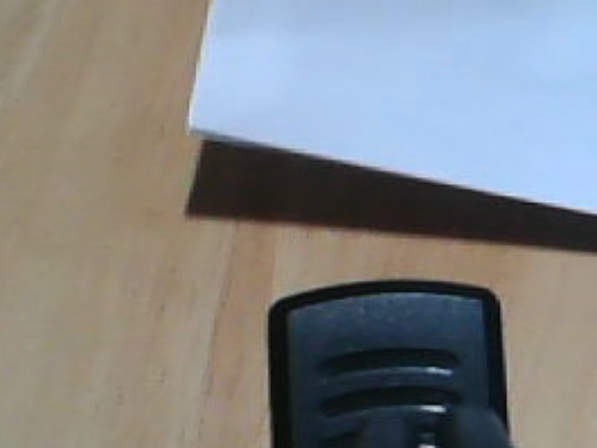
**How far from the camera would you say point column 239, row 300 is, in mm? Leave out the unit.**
260

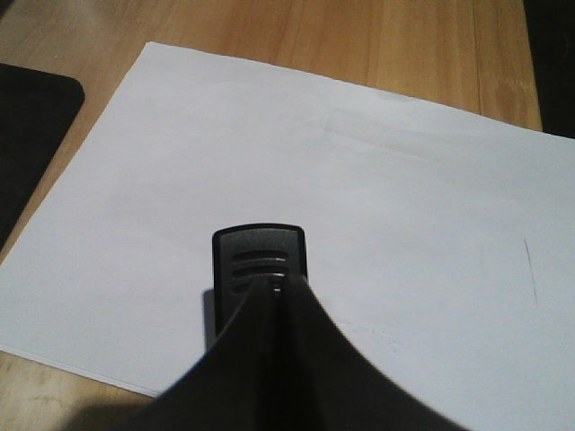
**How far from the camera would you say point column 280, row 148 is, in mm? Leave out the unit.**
287

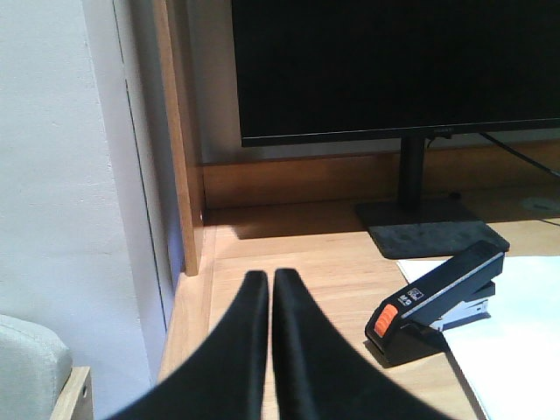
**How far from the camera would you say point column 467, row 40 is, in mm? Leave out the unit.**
532

